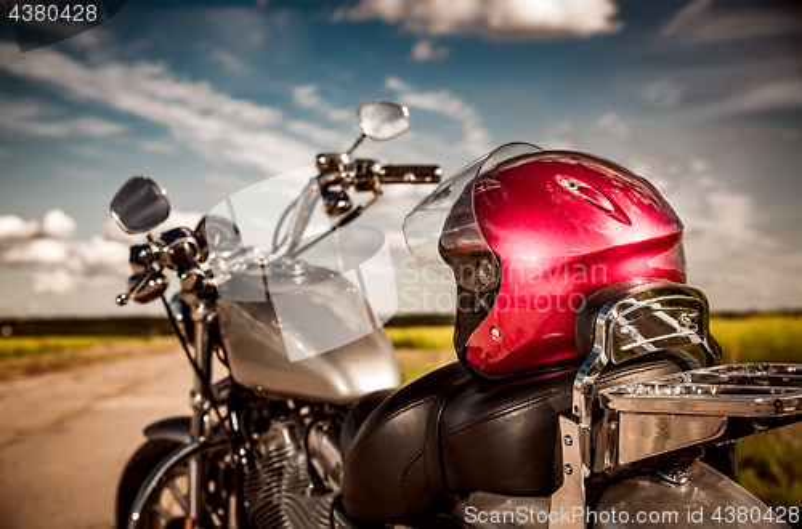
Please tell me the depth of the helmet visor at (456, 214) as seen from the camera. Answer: around 98 centimeters
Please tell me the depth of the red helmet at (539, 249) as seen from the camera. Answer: around 91 centimeters
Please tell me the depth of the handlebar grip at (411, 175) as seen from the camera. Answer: around 147 centimeters
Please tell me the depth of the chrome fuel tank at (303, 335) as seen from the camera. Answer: around 128 centimeters
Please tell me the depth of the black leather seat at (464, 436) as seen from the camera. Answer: around 89 centimeters
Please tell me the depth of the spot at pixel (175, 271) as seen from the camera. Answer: around 141 centimeters
